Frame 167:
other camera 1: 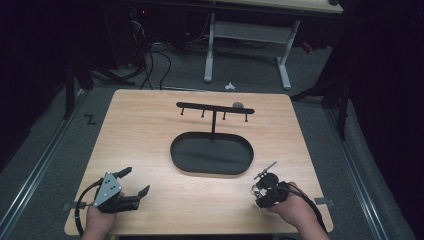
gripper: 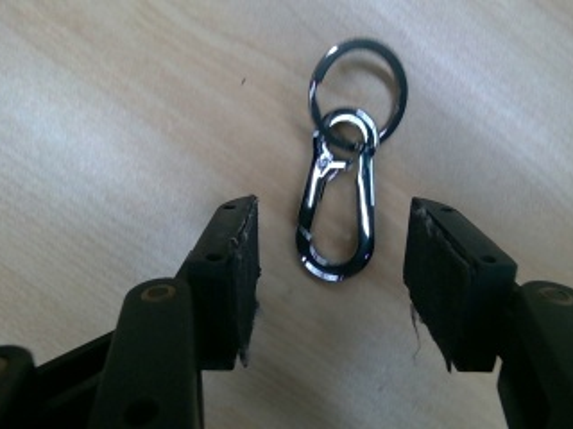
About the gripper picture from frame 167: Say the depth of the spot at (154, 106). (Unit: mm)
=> 113
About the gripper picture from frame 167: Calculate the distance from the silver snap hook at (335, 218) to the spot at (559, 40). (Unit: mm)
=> 84
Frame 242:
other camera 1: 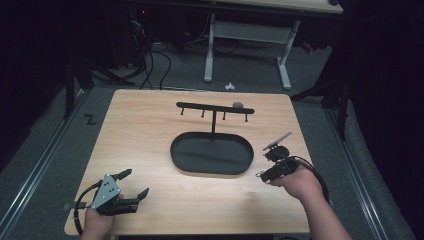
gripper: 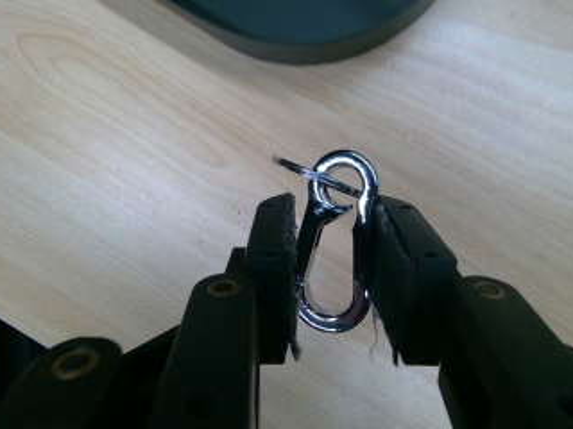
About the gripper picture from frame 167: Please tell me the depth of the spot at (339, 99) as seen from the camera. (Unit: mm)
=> 113
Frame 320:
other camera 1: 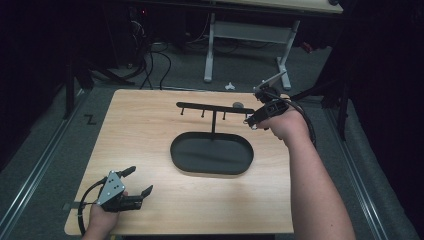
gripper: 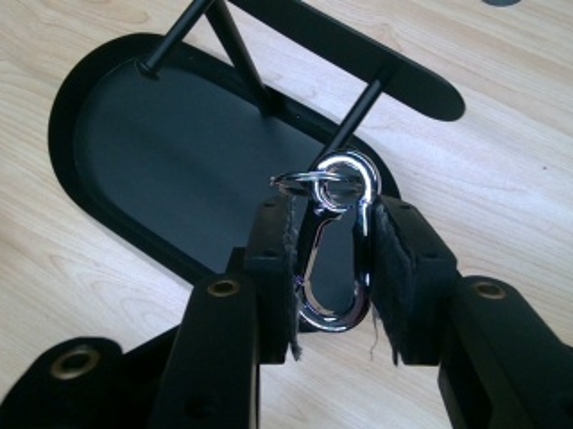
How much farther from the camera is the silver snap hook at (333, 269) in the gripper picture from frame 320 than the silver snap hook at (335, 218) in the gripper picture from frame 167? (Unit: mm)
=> 181
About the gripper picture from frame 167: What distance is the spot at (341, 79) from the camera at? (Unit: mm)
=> 112
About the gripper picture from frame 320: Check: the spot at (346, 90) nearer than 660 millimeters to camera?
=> yes
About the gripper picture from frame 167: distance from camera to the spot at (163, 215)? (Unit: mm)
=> 117
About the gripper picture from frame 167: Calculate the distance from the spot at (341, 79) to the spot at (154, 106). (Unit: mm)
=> 54
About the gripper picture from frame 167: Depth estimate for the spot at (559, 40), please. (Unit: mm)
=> 110
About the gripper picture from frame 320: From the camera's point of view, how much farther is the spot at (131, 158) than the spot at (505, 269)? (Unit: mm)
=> 52
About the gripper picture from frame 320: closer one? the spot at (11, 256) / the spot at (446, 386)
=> spot at (446, 386)
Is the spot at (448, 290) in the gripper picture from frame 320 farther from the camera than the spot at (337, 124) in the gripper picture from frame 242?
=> no
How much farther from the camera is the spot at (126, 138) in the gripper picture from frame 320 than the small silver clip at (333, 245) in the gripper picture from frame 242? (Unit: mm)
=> 148
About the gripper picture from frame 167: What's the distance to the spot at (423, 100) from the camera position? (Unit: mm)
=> 112
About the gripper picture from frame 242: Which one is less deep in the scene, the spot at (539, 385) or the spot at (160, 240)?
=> spot at (539, 385)
